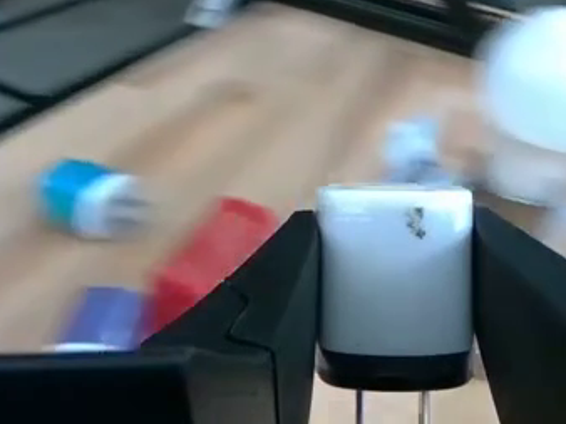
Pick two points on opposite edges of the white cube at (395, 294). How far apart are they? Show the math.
Actual size ~ 3.6 cm
Edge pixels: (395, 185), (395, 391)
Apparent size = 391 - 185 = 206 px
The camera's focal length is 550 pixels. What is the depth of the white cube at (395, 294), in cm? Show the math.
Distance = focal length * actual size / apparent size = 550 * 3.6 / 206 = 9.6 cm
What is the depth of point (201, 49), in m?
0.47
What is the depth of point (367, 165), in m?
0.37
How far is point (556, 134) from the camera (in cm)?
20.2
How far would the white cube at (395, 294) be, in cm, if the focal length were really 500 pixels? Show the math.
Distance = focal length * actual size / apparent size = 500 * 3.6 / 206 = 8.7 cm
